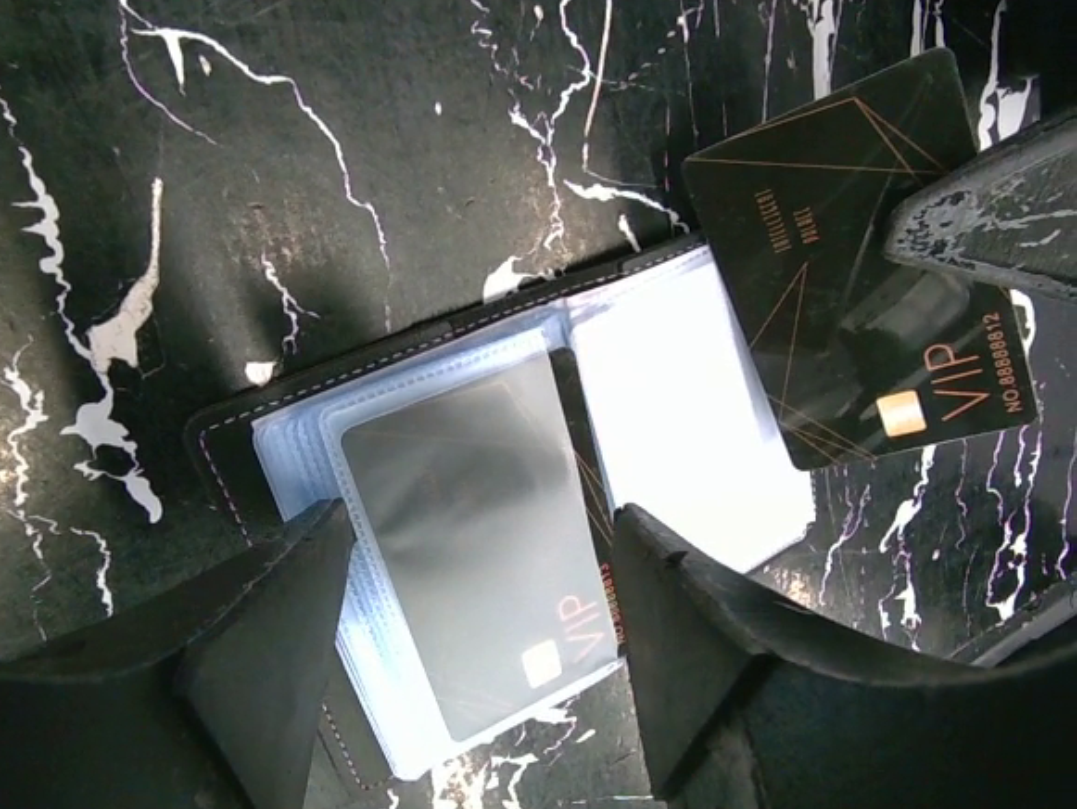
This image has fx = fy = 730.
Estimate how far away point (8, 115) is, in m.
0.12
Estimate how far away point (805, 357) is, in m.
0.17
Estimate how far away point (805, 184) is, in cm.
15.5
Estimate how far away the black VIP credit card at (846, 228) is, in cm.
17.2
